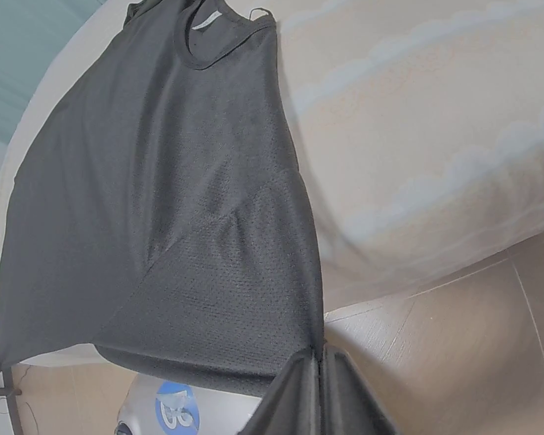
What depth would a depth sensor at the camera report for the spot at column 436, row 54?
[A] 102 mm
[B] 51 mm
A
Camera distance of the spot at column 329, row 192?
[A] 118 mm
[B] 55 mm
A
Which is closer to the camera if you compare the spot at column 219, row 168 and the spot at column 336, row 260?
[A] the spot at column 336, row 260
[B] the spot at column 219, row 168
A
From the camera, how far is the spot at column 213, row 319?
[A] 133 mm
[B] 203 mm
A
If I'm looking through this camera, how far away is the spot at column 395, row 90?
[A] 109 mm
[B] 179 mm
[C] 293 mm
A
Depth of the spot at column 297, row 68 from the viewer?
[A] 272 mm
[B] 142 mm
B
